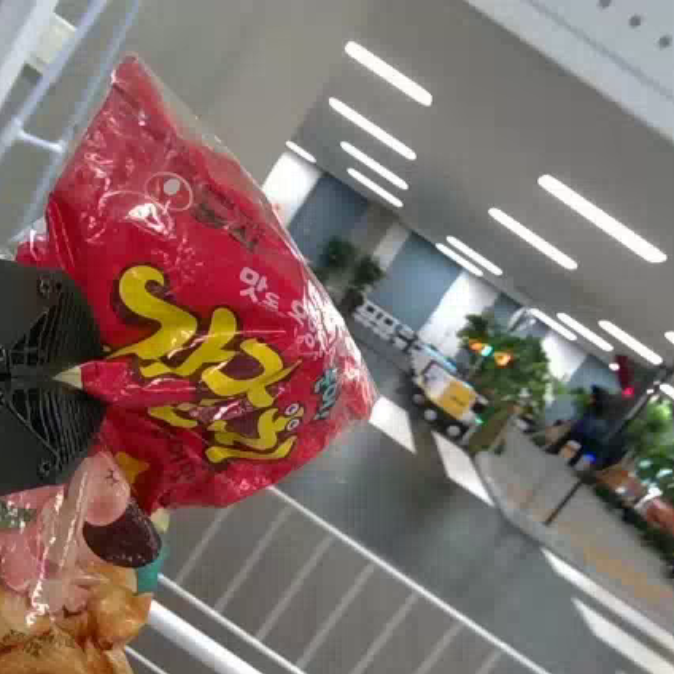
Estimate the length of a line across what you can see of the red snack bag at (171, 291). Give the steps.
True size ≈ 14.4 cm
Opposite edges: (83, 138), (279, 477)
Size in the image = √((279 - 83)² + (477 - 138)²) = 392 px
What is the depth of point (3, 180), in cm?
135.8
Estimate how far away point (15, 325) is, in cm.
13.9
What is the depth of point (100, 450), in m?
0.204
